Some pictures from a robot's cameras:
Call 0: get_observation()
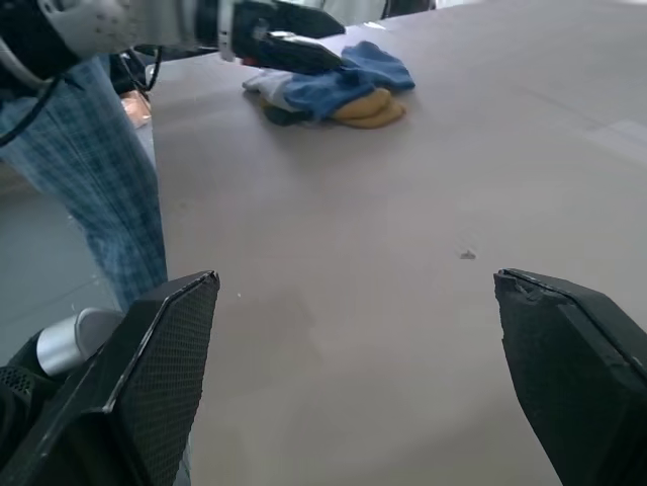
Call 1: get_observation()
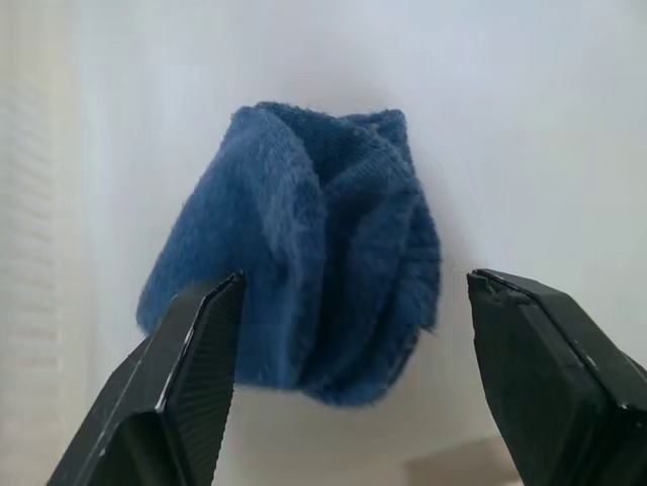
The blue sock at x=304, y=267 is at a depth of 9 centimetres.
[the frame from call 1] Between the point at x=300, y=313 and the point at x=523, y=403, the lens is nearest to the point at x=523, y=403.
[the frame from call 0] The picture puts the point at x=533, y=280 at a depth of 9 centimetres.
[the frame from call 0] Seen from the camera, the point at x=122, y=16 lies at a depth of 32 centimetres.
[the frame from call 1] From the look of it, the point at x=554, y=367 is 6 centimetres from the camera.
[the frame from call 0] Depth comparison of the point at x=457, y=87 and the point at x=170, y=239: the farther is the point at x=457, y=87.
